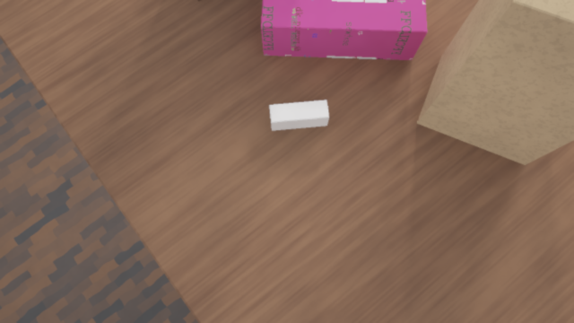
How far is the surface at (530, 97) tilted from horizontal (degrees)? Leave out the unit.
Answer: 90
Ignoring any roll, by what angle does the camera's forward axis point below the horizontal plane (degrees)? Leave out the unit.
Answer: 74
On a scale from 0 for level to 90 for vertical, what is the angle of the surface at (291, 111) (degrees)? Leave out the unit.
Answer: 0
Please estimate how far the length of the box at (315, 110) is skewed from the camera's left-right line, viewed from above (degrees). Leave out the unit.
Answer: 5
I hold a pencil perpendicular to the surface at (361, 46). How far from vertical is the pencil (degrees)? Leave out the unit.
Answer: 90
